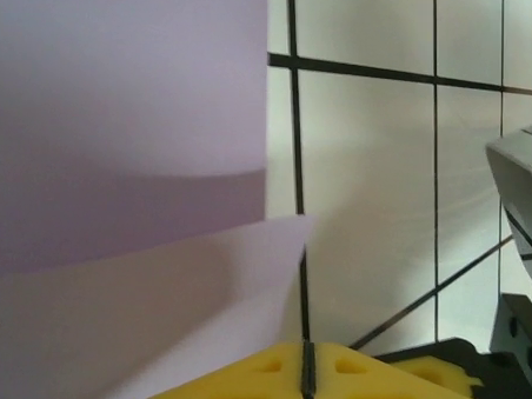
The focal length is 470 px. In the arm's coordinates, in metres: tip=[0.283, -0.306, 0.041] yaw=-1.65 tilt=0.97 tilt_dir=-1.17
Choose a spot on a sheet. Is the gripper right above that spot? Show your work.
Sheet: at (94, 86)
Where the gripper would land: (197, 326)
Offset right in the picture ≈ -0.025 m
Offset up in the picture ≈ 0.056 m
Picture right, in the arm's axes = (cos(yaw), sin(yaw)) = (cos(-1.65), sin(-1.65)) = (-0.079, -0.997)
Picture up, in the arm's axes = (-sin(yaw), cos(yaw)) = (0.997, -0.079)
Move = offset right * picture right + offset up * picture up = -0.025 * (-0.079, -0.997) + 0.056 * (0.997, -0.079) = (0.058, 0.021) m
Goal = tip + move = (0.283, -0.306) + (0.058, 0.021) = (0.341, -0.285) m
Distance to move = sqrt(0.058^2 + 0.021^2) = 0.062 m
Lined up (within 0.02 m)? 0.062 >= 0.02, so no
